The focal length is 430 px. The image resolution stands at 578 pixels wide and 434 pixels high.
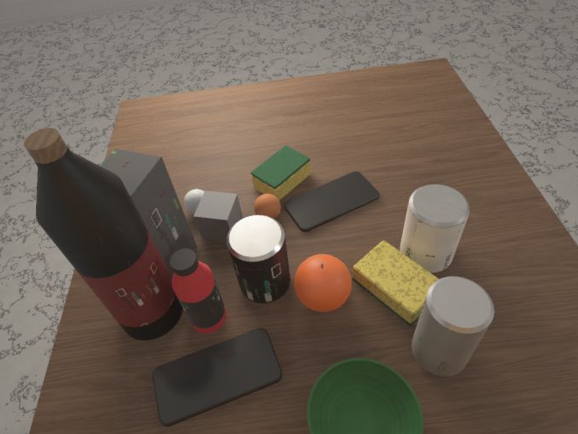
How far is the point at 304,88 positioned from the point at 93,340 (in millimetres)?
647

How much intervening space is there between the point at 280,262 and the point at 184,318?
16.5cm

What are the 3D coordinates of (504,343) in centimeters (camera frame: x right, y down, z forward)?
(26.6, 15.6, 53.8)

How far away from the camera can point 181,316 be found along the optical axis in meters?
0.594

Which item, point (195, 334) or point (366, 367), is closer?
point (366, 367)

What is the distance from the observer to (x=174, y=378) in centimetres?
53.1

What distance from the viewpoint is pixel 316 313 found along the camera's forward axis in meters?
0.583

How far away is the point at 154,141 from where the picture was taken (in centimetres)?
85.6

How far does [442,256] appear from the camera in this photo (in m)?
0.575

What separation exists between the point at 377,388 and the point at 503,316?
197mm

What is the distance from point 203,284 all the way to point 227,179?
11.83 inches

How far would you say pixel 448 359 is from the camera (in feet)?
1.566

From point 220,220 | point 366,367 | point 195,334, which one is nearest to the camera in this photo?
point 366,367

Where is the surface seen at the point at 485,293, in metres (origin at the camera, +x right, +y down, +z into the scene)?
(0.203, 0.079, 0.449)

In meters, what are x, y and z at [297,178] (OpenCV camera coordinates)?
(0.014, -0.065, 0.731)

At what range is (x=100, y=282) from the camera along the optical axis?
1.524ft

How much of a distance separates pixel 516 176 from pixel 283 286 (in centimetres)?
44.0

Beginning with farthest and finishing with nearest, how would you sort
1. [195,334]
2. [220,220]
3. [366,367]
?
1. [220,220]
2. [195,334]
3. [366,367]

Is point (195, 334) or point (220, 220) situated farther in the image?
point (220, 220)

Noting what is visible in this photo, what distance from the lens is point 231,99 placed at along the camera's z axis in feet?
3.058

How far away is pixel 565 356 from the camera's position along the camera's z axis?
1.716 feet

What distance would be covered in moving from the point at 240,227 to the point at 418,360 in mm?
271
